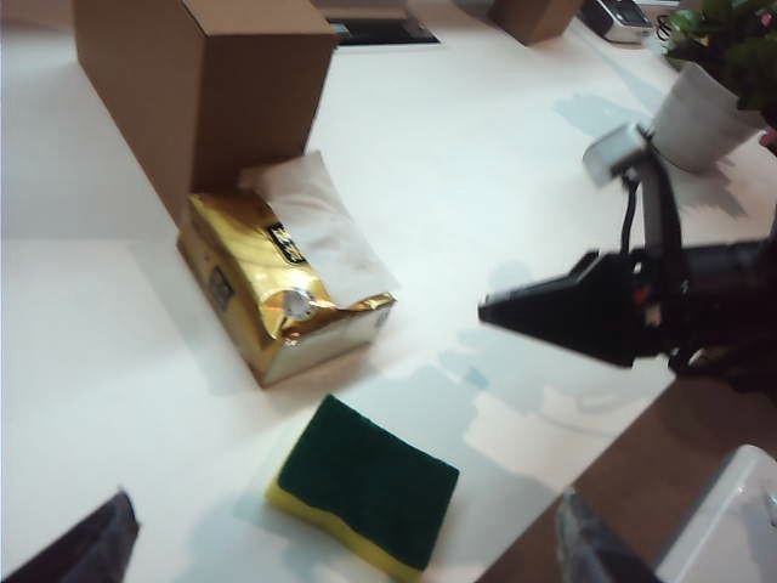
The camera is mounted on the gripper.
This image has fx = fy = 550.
The tissue pack at x=271, y=300, relative to the gripper: left side or right side?
Answer: left
tcp to the sponge along the approach axis, how far
Use metres. Round it.
Answer: 0.17 m
Compute the distance along the gripper's forward axis from the finger tips to the tissue pack at x=271, y=300. Use metres. Round it.
Answer: 0.24 m
